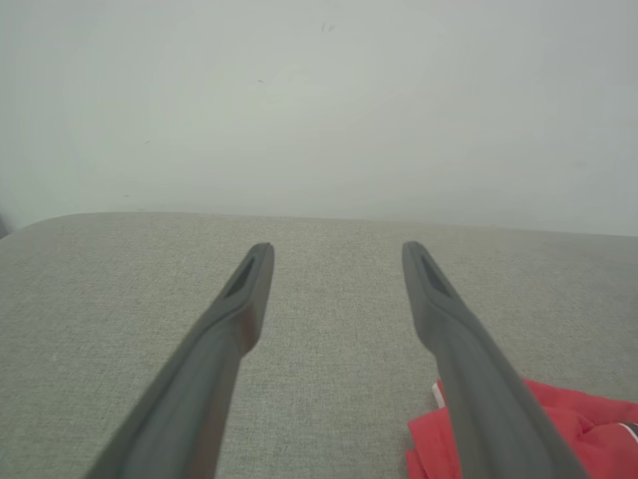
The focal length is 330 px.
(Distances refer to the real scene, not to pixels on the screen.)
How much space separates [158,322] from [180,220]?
20.6cm

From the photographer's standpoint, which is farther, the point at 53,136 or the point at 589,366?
the point at 53,136

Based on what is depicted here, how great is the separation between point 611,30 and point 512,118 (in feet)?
0.70

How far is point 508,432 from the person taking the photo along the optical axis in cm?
5.2

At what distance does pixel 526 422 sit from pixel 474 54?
0.63m

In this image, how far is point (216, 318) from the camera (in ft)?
0.26

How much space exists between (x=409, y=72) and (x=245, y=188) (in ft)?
1.22

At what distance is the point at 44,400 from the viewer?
0.22 meters

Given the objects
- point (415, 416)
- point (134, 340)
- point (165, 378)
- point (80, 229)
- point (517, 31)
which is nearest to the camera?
point (165, 378)

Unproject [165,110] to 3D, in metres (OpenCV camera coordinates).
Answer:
(-0.268, -0.229, 0.591)

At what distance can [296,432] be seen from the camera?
0.21m

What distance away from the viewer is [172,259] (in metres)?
0.36

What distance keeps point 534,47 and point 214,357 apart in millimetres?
685

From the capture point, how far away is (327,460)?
0.19 meters

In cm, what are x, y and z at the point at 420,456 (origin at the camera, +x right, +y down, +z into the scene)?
(5.6, 11.9, 17.6)

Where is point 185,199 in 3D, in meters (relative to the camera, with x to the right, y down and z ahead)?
(-0.268, -0.081, 0.685)

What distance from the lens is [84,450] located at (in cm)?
19.8

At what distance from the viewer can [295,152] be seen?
619 mm

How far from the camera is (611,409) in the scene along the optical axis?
7.86 inches

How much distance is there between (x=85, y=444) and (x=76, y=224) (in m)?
0.33

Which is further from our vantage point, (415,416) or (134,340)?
(134,340)

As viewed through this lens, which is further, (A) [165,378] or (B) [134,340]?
(B) [134,340]

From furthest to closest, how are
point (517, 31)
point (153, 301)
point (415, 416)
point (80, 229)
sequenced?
point (517, 31)
point (80, 229)
point (153, 301)
point (415, 416)
